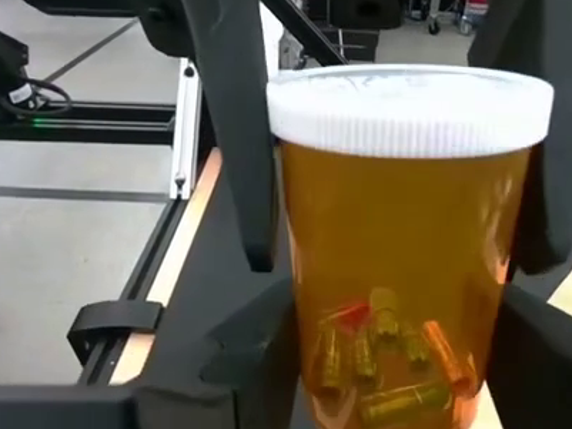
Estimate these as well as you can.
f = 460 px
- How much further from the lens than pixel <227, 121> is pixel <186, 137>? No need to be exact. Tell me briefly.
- by 413 millimetres
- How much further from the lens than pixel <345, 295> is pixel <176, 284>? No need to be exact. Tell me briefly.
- by 303 millimetres
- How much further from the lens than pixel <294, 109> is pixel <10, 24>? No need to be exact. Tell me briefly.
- by 3588 millimetres
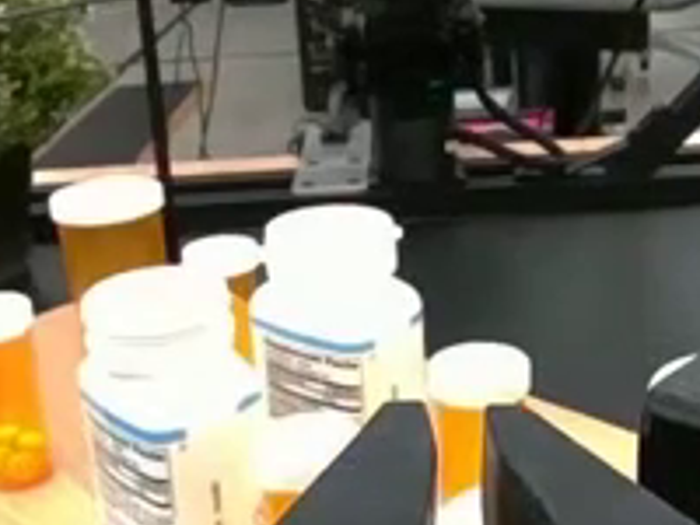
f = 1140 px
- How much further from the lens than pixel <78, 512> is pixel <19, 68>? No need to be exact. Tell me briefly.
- by 267 millimetres
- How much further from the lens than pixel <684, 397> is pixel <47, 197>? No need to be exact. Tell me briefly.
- by 699 millimetres
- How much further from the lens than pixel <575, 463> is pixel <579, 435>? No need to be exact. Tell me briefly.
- by 296 millimetres
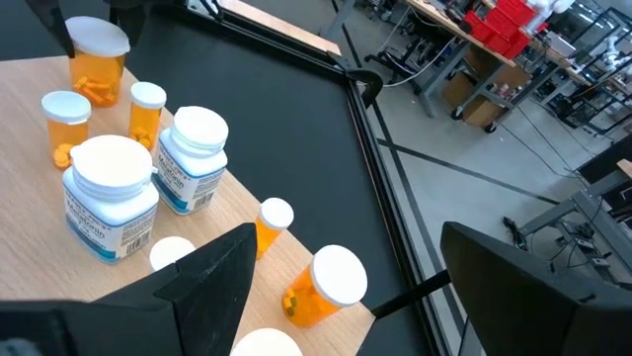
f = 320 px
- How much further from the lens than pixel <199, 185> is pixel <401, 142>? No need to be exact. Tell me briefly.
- by 2291 millimetres
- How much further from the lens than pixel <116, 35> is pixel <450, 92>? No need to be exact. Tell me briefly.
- by 3392 millimetres
